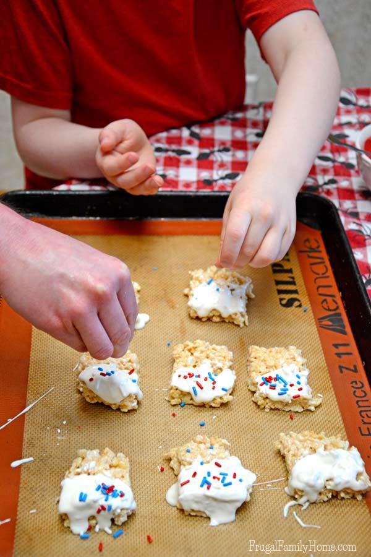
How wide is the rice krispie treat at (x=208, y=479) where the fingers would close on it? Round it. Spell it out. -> Two inches
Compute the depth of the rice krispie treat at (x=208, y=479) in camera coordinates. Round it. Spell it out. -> Twenty-four inches
